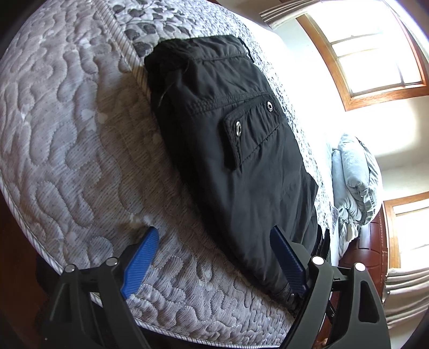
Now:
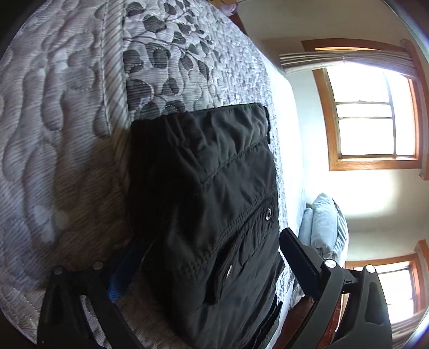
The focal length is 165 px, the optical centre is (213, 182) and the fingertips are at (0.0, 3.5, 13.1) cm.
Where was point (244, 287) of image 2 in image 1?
[274, 182]
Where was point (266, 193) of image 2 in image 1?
[261, 91]
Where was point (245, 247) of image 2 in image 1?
[253, 124]
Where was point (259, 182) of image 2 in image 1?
[251, 82]
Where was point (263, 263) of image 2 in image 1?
[288, 166]
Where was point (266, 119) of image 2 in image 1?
[243, 45]
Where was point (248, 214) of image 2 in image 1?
[246, 97]
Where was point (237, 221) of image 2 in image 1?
[235, 96]
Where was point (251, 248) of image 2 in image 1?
[262, 130]
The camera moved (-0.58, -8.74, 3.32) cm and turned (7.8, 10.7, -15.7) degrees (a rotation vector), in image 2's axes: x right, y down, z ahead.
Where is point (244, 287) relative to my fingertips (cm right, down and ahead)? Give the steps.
In image 1: (274, 182)
Lens distortion: too large to triangulate
Depth by eye ≈ 17.3 cm
Right of the camera ≈ 3.9 cm
Down from the camera ≈ 13.1 cm
From the fingertips = (right, down, depth) − fingertips = (3.9, 13.1, 17.3) − (0.0, 3.5, 13.1) = (3.9, 9.6, 4.2) cm
Between the fingers? no
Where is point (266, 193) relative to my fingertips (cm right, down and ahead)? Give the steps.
In image 1: (261, 91)
Lens distortion: too large to triangulate
Depth by eye ≈ 17.4 cm
Right of the camera ≈ 5.8 cm
Down from the camera ≈ 1.3 cm
From the fingertips = (right, down, depth) − fingertips = (5.8, 1.3, 17.4) − (0.0, 3.5, 13.1) = (5.8, -2.2, 4.3) cm
Between the fingers? no
